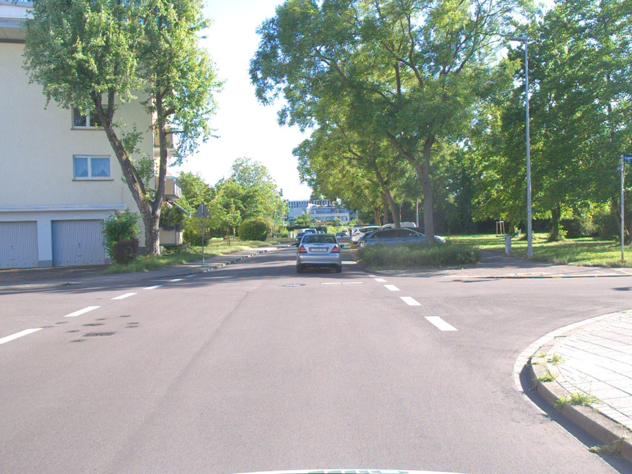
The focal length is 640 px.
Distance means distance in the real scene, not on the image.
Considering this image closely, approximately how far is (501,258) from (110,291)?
16178 millimetres

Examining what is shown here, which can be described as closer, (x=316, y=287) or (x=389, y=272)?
(x=316, y=287)

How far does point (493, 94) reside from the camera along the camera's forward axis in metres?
31.6

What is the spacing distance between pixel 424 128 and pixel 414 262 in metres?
7.01

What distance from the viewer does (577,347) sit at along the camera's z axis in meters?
8.10

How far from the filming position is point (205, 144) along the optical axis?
35.5 metres

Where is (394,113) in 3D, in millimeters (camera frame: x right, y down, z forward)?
(3603, -5359, 29058)

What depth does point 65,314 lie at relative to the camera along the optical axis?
13.1 m

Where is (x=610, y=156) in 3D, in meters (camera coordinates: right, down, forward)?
(13.19, -3.45, 28.37)

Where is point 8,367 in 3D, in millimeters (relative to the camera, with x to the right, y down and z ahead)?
(-3737, 1516, 7804)

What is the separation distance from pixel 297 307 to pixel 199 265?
20.6m

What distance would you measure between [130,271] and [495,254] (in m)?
16.3

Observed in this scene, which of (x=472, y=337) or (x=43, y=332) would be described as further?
(x=43, y=332)

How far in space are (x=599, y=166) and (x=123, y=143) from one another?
25.5m

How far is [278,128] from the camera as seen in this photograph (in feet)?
92.8

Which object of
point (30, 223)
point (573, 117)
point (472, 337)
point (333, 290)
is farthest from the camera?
point (573, 117)

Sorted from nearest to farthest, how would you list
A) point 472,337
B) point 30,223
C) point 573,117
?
point 472,337 → point 30,223 → point 573,117

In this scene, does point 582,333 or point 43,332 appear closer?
point 582,333

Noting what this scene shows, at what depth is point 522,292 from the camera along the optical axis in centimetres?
1442

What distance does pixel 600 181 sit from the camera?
2861cm

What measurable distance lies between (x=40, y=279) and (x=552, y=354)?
2155 cm

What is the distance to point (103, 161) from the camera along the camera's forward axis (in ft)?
122

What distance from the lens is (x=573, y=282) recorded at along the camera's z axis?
1627cm
